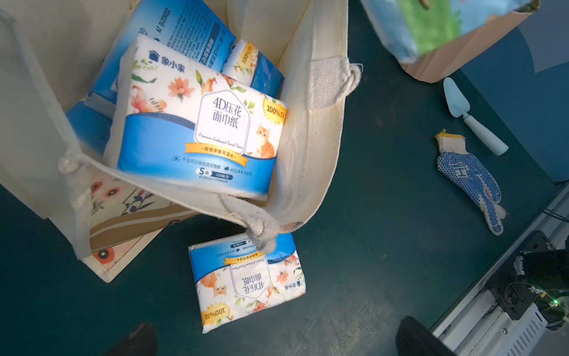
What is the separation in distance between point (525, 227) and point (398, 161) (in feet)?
1.00

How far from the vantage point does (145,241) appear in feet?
1.04

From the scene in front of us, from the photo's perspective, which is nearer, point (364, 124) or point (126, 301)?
point (126, 301)

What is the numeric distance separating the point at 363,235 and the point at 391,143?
7.60 inches

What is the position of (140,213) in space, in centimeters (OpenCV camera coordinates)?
(-13.0, 3.0, 21.4)

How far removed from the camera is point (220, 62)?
0.794 ft

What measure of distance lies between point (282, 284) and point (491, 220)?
464 millimetres

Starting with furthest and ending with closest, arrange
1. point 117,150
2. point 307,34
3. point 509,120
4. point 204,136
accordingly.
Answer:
point 509,120 > point 307,34 > point 204,136 > point 117,150

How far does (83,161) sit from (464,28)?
14.1cm

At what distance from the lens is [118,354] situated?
69 millimetres

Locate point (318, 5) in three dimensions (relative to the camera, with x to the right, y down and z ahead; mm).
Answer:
(29, -139, 211)

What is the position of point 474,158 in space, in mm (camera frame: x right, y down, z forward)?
(404, -40, 534)

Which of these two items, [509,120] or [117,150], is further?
[509,120]

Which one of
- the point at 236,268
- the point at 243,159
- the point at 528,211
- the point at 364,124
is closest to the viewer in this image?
the point at 243,159

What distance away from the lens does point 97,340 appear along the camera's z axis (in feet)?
0.90

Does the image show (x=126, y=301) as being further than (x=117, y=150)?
Yes

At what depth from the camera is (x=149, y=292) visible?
304 millimetres

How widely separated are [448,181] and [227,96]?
19.50 inches

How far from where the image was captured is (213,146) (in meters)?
0.19

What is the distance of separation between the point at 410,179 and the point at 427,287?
0.587 ft

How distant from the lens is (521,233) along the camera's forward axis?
515 mm

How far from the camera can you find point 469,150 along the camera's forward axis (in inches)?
21.82

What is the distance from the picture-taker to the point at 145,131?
158 millimetres
